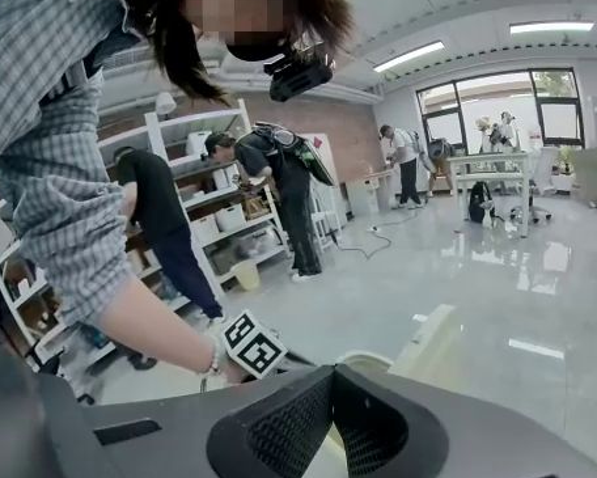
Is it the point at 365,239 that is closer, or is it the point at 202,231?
the point at 202,231

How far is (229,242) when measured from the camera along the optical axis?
2.298 metres

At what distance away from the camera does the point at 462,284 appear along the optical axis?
3.223ft

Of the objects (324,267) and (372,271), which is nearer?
(372,271)

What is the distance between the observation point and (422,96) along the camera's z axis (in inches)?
143.91

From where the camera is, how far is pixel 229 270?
7.149ft

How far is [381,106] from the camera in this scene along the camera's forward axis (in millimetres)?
4324

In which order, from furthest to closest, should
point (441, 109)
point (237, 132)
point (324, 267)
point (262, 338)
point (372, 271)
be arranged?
point (441, 109), point (237, 132), point (324, 267), point (372, 271), point (262, 338)

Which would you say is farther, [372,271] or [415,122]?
[415,122]

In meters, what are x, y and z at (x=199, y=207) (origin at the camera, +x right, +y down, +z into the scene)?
(-1.209, -0.403, 2.411)

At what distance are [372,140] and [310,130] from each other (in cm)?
194.2

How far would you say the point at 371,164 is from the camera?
448.4 centimetres

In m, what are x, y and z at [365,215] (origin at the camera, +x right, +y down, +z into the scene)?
(1.268, -0.474, 3.667)

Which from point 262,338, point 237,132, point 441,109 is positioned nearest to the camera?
point 262,338

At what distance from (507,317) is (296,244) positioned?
1.630 meters

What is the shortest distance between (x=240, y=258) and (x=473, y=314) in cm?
220.2

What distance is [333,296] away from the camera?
1393 millimetres

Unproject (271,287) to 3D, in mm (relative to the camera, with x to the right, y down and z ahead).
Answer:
(-265, 460, 1887)

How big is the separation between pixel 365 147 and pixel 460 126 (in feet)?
7.106

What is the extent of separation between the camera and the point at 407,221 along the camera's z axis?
2534 millimetres

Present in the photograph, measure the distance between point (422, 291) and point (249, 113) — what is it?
3.168m

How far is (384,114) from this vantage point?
4346 mm

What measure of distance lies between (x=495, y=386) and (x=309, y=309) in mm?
1152
